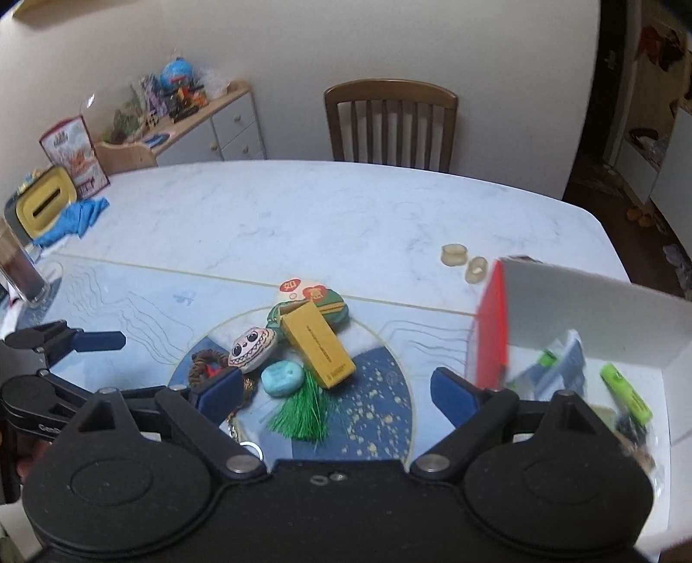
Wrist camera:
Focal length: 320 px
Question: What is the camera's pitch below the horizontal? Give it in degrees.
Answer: 48

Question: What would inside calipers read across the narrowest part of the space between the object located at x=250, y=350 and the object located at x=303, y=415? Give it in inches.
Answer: 1.3

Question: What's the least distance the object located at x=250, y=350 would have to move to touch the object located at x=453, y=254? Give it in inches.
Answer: 8.5

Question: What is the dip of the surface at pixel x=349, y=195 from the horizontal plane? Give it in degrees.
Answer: 0

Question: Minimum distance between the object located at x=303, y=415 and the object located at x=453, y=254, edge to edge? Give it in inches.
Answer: 8.2

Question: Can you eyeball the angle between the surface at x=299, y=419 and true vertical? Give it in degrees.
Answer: 75

